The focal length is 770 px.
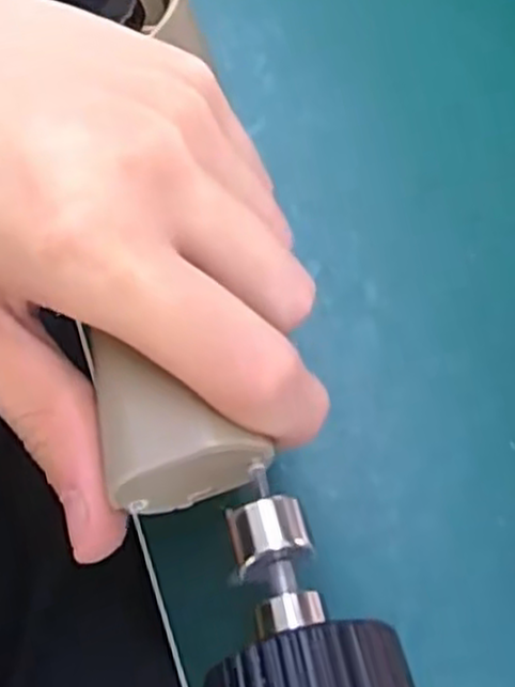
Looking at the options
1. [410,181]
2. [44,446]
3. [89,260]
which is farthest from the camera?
[410,181]

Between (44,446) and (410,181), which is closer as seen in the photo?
(44,446)

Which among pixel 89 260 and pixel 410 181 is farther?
pixel 410 181

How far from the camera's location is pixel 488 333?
0.886 ft

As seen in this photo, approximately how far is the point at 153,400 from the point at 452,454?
142 mm

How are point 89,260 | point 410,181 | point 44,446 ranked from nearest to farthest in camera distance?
point 89,260, point 44,446, point 410,181

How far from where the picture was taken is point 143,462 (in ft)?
0.497

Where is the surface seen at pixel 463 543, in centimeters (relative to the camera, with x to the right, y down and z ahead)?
(6.8, 6.4, 26.0)

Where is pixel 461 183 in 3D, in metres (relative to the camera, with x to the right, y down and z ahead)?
(0.076, -0.060, 0.277)

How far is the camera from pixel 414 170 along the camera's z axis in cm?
27.9

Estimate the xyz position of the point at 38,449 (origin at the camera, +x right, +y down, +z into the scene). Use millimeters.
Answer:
(-44, 21, 163)

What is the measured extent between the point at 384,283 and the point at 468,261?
3.2cm

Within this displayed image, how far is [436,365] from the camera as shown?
0.270 metres

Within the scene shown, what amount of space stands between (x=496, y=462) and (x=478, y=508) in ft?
0.054

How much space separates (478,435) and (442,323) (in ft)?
0.132

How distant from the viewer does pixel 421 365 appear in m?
0.270

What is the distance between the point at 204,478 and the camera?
0.161 metres

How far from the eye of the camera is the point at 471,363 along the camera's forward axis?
26.9cm

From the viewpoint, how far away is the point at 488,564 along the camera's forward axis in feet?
0.845

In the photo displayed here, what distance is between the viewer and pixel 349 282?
0.274m

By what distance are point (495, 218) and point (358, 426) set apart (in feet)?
0.298

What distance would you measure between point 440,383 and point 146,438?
0.471 ft
